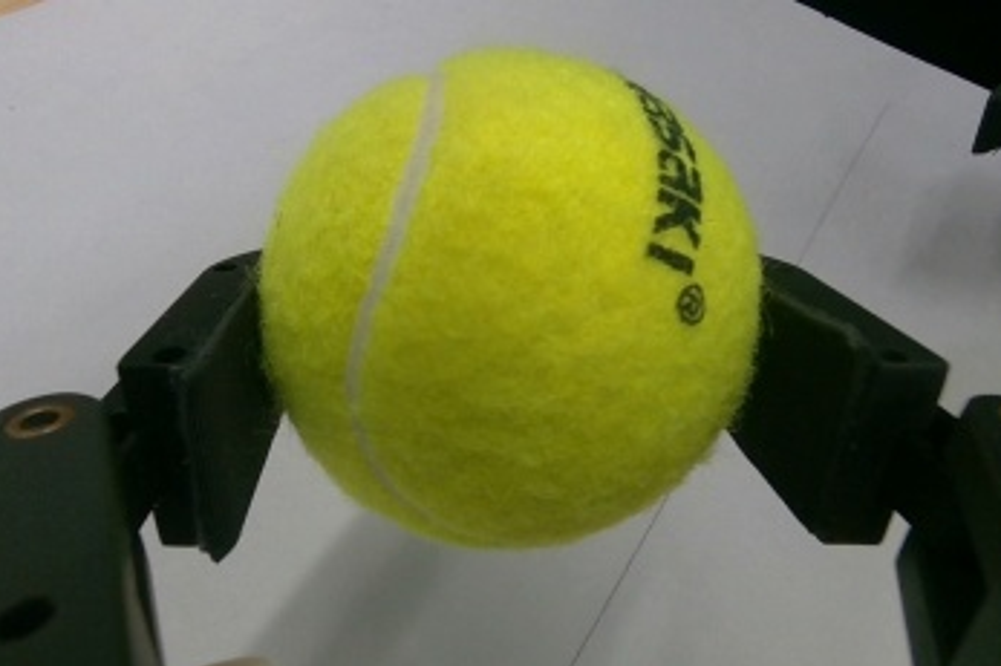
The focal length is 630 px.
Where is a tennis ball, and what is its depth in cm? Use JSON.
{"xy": [512, 263], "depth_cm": 6.5}
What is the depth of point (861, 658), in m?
0.160
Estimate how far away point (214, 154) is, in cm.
21.6
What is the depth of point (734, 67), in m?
0.312
